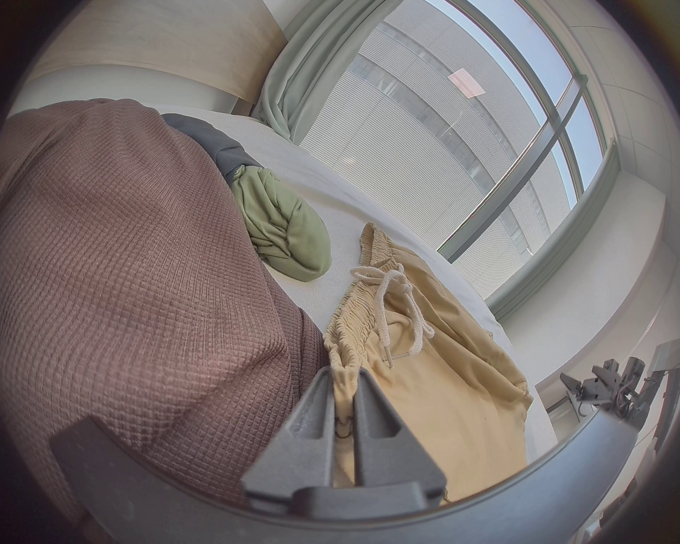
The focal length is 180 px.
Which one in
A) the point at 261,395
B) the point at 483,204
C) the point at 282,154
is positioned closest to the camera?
the point at 261,395

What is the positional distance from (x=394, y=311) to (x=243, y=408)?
0.142m

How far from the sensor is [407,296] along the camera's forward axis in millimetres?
168

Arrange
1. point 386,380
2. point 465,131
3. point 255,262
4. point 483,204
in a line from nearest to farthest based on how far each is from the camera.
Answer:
point 255,262
point 386,380
point 465,131
point 483,204

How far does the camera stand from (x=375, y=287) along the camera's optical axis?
166 mm

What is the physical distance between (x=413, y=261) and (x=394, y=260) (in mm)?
62

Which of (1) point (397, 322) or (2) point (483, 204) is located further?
(2) point (483, 204)

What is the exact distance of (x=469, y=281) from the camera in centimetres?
140.1

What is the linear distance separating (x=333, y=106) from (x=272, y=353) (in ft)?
4.151

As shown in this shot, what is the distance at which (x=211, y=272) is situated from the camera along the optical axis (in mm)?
72

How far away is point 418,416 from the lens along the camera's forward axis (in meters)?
0.117

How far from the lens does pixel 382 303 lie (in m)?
0.137

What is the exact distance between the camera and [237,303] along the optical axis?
75 millimetres

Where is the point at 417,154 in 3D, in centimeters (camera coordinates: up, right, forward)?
(74.7, 49.0, 99.6)

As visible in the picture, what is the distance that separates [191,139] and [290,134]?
0.969 meters

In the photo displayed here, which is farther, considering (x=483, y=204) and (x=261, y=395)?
(x=483, y=204)

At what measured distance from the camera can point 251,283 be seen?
0.089m

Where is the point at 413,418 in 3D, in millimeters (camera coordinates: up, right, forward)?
(-113, 57, 113)

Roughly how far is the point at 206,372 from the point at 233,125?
0.670 meters

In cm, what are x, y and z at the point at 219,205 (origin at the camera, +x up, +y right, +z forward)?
(4.1, -7.4, 9.7)

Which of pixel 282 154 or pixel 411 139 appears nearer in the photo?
pixel 282 154

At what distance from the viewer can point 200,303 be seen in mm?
59

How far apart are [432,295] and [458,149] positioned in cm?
131.3
